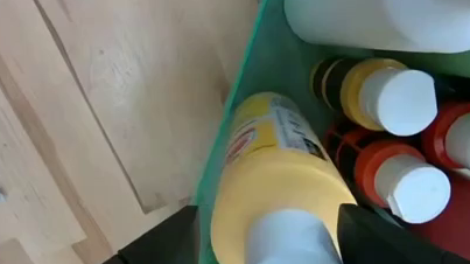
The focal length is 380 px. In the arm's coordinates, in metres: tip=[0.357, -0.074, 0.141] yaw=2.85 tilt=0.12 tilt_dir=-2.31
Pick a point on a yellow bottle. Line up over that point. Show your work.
Yellow bottle: pixel (283, 192)
Spot straight below the gripper: (279, 223)
Gap right in the picture: about 0.002 m
Gap up in the picture: about 0.007 m
Picture right, in the arm's axes = (cos(yaw), sin(yaw)) = (cos(2.85), sin(2.85)) = (-0.958, 0.287)
Picture up, in the arm's axes = (-sin(yaw), cos(yaw)) = (-0.287, -0.958)
Move = gap right * picture right + gap up * picture up = 0.002 * (-0.958, 0.287) + 0.007 * (-0.287, -0.958) = (-0.004, -0.006) m
New position = tip + move = (0.357, -0.074) + (-0.004, -0.006) = (0.353, -0.080) m
Distance to move = sqrt((-0.004)^2 + (-0.006)^2) = 0.007 m
Lined up already (within 0.02 m)? 0.007 < 0.02, so yes
